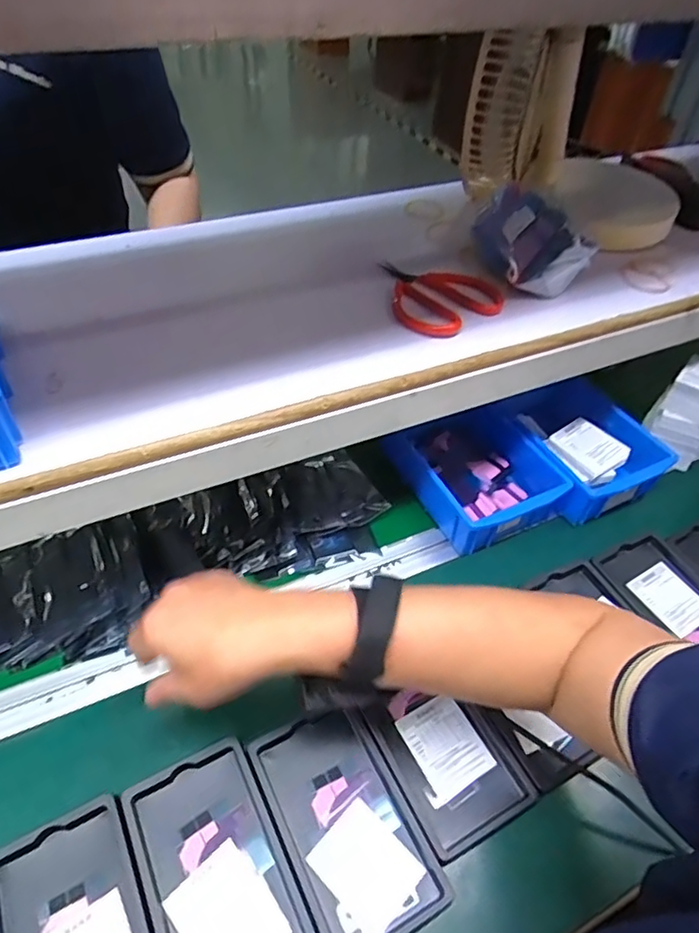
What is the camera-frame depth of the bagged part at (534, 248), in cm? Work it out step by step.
Opposite edges: (485, 205), (571, 283)
True span across the view ≈ 10.8 cm
Span in pixels = sqrt((571 - 485)^2 + (283 - 205)^2) = 116 px
Focal length ≈ 580 px
Distance from the camera = focal length * true span / span in pixels = 580 * 10.8 / 116 = 54.0 cm
